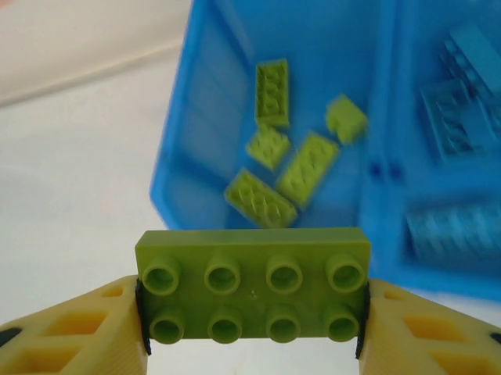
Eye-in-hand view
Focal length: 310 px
[request] Could you tell me how far to the left or right the blue tray at [178, 160] is from the fingers in cm? Use signs: + is right.
[reply] -5.4
[request] The lime green eight-stud lego at [252, 285] is the target. How far do I shift sideways and vertically to align in cm? Use signs: + is right and up.
[reply] 0.0, 1.2
[request] Tell me how much farther the gripper must advance to line up with the blue tray at [178, 160]. (Unit: cm)
[reply] 14.2
